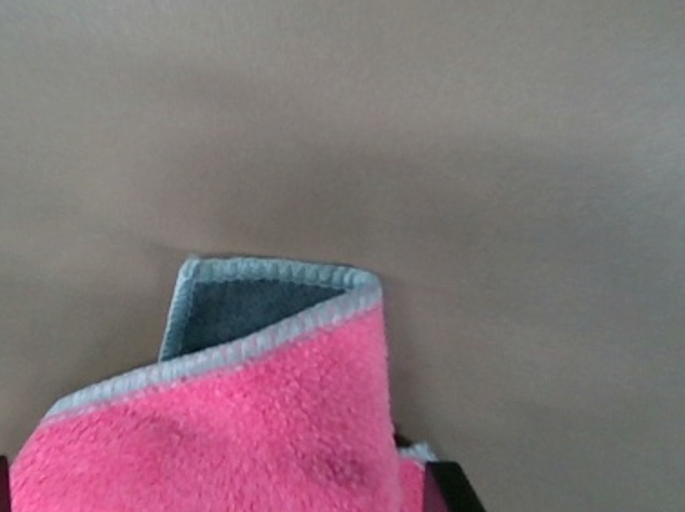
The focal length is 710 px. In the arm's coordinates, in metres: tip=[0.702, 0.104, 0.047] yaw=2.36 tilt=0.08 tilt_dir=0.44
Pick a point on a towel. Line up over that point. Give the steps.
Towel: at (215, 498)
Where the gripper would land: (229, 436)
Gap right in the picture ≈ -0.004 m
Gap up in the picture ≈ -0.018 m
Picture right, in the arm's axes = (cos(yaw), sin(yaw)) = (cos(2.36), sin(2.36)) = (-0.710, 0.704)
Picture up, in the arm's axes = (-sin(yaw), cos(yaw)) = (-0.704, -0.710)
Move = gap right × picture right + gap up × picture up = -0.004 × (-0.710, 0.704) + (-0.018) × (-0.704, -0.710) = (0.016, 0.010) m
Target = tip + move = (0.702, 0.104) + (0.016, 0.010) = (0.718, 0.114) m
Length of the move = √(0.016² + 0.010²) = 0.019 m
Lined up already (within 0.02 m)? 0.019 < 0.02, so yes
